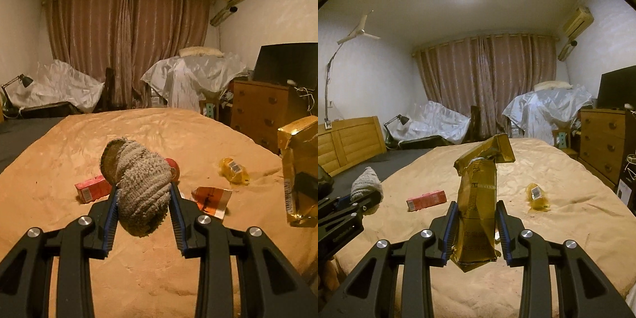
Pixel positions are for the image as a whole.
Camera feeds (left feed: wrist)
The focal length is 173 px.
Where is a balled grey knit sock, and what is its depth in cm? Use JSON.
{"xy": [138, 185], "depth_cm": 10.1}
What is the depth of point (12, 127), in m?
1.095
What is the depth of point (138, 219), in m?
0.094
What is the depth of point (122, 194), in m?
0.102
